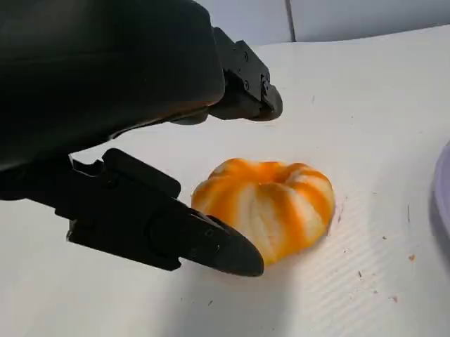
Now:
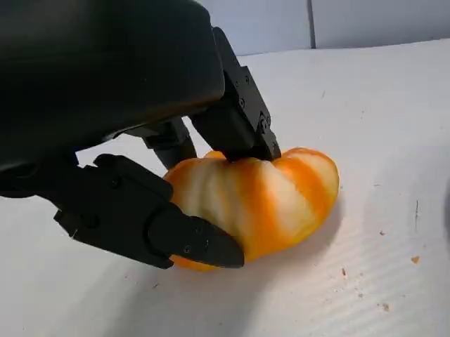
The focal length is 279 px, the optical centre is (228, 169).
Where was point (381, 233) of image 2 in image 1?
[384, 238]
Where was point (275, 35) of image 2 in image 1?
[255, 30]
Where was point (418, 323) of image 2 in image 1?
[419, 309]
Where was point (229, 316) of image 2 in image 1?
[276, 321]
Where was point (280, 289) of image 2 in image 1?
[312, 294]
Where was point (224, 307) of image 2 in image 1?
[271, 314]
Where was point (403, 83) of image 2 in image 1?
[383, 83]
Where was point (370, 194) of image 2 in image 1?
[370, 202]
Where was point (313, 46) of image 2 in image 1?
[294, 40]
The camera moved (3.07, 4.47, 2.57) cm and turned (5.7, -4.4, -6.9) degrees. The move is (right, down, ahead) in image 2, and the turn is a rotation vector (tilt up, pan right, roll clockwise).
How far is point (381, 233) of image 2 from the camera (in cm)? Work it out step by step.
Match in image 1: (384, 238)
Lens distortion: small
Corrected for the turn = (384, 238) rotated by (-5.7, 4.4, 6.9) degrees = (407, 294)
Disparity in y = 294 − 233 = 61 px
Pixels from centre = 294 − 169 = 125 px
Depth = (focal length × move down − pixels from centre × move ahead) / disparity = (279 × 4.47 − 125 × 2.57) / 61 = (1247.13 − 321.25) / 61 = 925.88 / 61 = 15.2 cm
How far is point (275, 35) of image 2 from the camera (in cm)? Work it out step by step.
Match in image 1: (255, 30)
Lens distortion: small
Corrected for the turn = (255, 30) rotated by (-5.7, 4.4, 6.9) degrees = (290, 67)
Disparity in y = 67 − 35 = 32 px
Pixels from centre = 67 − 169 = -102 px
Depth = (focal length × move down − pixels from centre × move ahead) / disparity = (279 × 4.47 − (-102) × 2.57) / 32 = (1247.13 − (-262.14)) / 32 = 1509.27 / 32 = 47.2 cm
